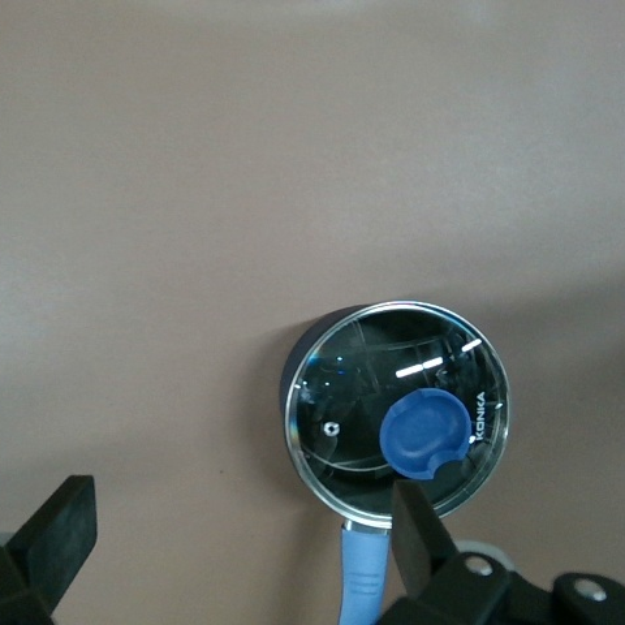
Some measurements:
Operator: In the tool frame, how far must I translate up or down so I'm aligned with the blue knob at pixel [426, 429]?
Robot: Go 1.0in down.
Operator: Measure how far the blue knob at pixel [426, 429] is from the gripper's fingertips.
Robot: Around 8.0in to the blue knob at pixel [426, 429].
